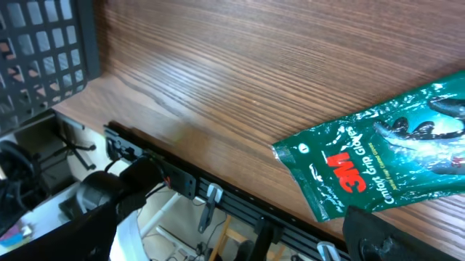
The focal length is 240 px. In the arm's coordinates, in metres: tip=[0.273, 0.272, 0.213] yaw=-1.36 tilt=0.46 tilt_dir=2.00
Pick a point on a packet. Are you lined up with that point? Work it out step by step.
Packet: pixel (384, 163)
Where the gripper would land: (316, 72)
Error right in the image ≈ 0.094 m
Error up in the image ≈ -0.087 m
Image right, in the arm's axes = (cos(yaw), sin(yaw)) = (cos(-1.36), sin(-1.36)) = (0.209, -0.978)
Image up, in the arm's axes = (-sin(yaw), cos(yaw)) = (0.978, 0.209)
Move = error right × image right + error up × image up = 0.094 × (0.209, -0.978) + (-0.087) × (0.978, 0.209) = (-0.065, -0.110) m
Goal = tip + move = (0.273, 0.272) + (-0.065, -0.110) = (0.208, 0.162) m
Length of the move = √((-0.065)² + (-0.110)²) = 0.128 m
Lined up (within 0.02 m)? 0.128 ≥ 0.02, so no
